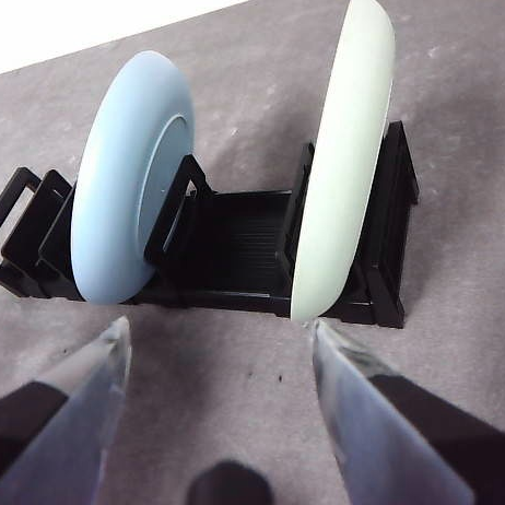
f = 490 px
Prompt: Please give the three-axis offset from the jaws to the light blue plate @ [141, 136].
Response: 2.0 in left, 0.9 in up and 7.9 in forward.

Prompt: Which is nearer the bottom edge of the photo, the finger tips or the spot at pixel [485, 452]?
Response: The spot at pixel [485, 452].

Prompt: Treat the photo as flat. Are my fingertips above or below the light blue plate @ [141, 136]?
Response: Below.

